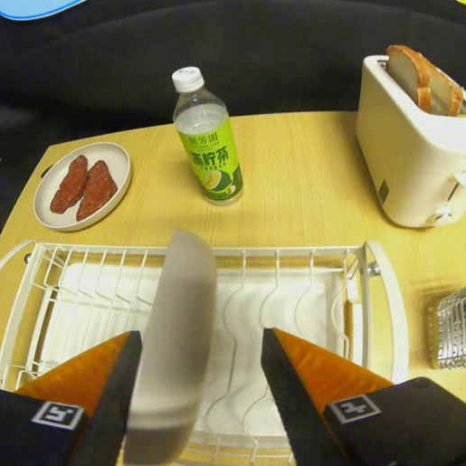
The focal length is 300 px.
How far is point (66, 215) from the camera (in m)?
0.466
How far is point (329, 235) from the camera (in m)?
0.345
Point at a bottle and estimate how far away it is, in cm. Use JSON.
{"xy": [200, 109], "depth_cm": 28.1}
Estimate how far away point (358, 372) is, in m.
0.088
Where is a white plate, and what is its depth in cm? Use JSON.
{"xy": [104, 151], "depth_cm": 51.7}
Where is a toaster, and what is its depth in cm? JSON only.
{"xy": [430, 151], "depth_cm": 20.6}
